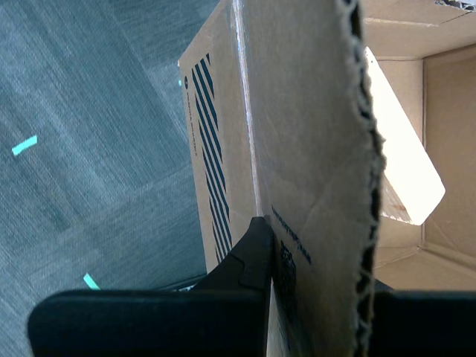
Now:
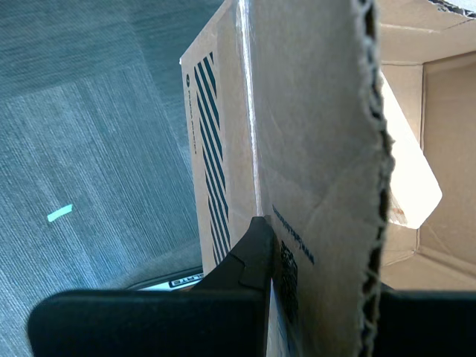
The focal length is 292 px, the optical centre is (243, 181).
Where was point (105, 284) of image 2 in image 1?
[89, 225]
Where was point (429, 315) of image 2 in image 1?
on the gripper
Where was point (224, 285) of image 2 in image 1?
on the gripper
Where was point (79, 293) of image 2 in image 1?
on the gripper
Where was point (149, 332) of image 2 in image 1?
on the gripper
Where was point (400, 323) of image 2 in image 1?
on the gripper
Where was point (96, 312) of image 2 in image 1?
on the gripper
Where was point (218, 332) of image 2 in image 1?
on the gripper
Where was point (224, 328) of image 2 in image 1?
on the gripper
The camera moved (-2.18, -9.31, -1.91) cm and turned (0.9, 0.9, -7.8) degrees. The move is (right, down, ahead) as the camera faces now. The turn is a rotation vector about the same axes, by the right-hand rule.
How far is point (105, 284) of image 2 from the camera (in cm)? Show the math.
Match in image 1: (89, 225)
Lens distortion: small
Corrected for the turn = (89, 225) rotated by (-0.9, -0.9, 7.8) degrees = (78, 208)
Parallax in y = 208 - 284 = -76 px
Pixels from centre = 208 - 181 = 27 px
Depth = (focal length · move down - pixels from centre · move ahead) / parallax = (292 · (-9.31) - 27 · (-1.91)) / (-76) = (-2718.52 - (-51.57)) / (-76) = -2666.95 / (-76) = 35.1 cm
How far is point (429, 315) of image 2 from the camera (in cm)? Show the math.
Match in image 1: it moves with the camera, so can't triangulate
Depth by eye ≈ 3.4 cm
